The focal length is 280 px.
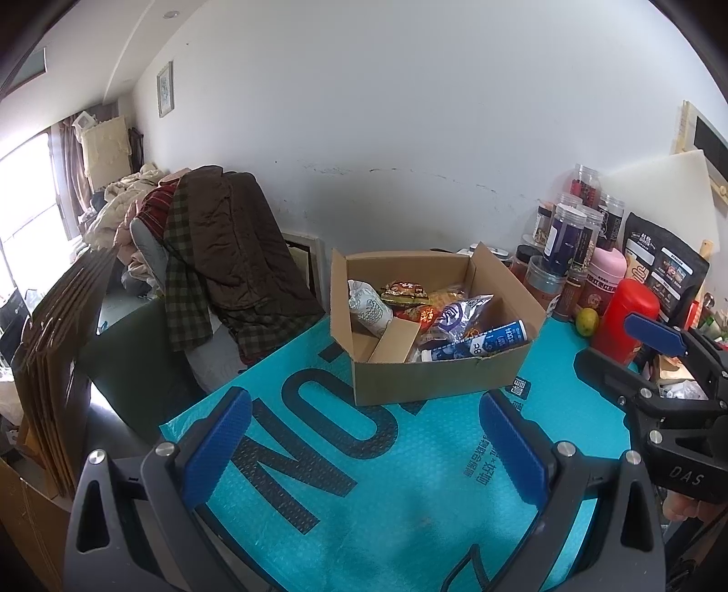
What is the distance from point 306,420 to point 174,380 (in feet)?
2.746

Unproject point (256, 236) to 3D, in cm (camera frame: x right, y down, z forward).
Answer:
(-35.1, -23.7, 85.7)

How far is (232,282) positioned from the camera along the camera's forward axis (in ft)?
2.528

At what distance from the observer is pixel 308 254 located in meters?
1.043

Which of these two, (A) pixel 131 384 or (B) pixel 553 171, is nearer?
(B) pixel 553 171

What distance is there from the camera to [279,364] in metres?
0.395

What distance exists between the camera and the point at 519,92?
1.321 ft

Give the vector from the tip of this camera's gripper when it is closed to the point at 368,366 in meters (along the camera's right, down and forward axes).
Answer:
(0.006, 0.028, 0.164)

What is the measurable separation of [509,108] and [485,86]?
74mm

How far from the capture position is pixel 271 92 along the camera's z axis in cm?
74.8

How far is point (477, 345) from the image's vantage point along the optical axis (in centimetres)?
34.0

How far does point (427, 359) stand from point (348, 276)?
0.683 feet

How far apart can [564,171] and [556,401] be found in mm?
483

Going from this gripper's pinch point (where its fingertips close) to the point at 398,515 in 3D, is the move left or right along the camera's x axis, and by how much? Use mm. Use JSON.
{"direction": "right", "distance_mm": 37}

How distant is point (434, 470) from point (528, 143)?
650mm

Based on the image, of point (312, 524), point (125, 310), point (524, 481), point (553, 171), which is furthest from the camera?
point (125, 310)

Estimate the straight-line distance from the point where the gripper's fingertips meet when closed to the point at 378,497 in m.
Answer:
0.204

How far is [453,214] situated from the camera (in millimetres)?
671

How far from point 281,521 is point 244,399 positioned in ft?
0.735

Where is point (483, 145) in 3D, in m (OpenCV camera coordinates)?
(0.282, -0.378, 0.529)

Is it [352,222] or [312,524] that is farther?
[352,222]

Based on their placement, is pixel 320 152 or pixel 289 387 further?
pixel 320 152

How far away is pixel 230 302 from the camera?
768 mm

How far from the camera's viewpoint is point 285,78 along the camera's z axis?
0.688 metres

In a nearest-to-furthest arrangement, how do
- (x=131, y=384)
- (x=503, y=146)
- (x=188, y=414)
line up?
(x=188, y=414) < (x=503, y=146) < (x=131, y=384)

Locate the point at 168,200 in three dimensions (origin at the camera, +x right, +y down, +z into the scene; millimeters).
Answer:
(-547, -303, 603)

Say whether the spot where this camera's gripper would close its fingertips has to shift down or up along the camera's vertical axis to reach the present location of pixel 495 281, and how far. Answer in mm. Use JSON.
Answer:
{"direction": "up", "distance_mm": 77}
